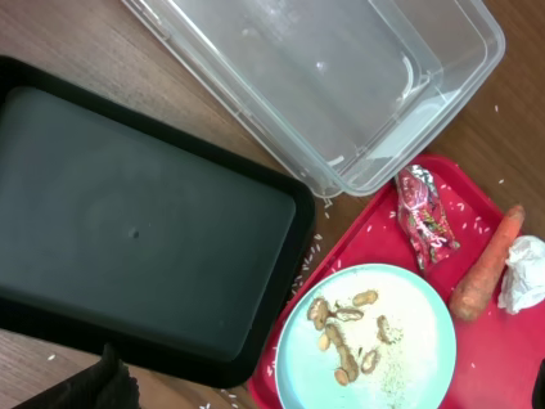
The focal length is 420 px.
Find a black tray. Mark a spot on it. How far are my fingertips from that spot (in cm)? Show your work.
Where the fingertips would meet: at (330, 380), depth ≈ 9.5 cm
Black tray: at (116, 236), depth ≈ 34.9 cm
Forward = object depth − fingertip depth = 34.9 − 9.5 = 25.4 cm
Right of the fingertips ≈ -18.3 cm
Down from the fingertips ≈ -3.1 cm
Straight-line distance = √(forward² + right² + down²) = √(25.4² + (-18.3)² + (-3.1)²) = 31.5 cm
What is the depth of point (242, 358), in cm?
37.7
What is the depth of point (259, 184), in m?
0.38
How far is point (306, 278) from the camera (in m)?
0.40
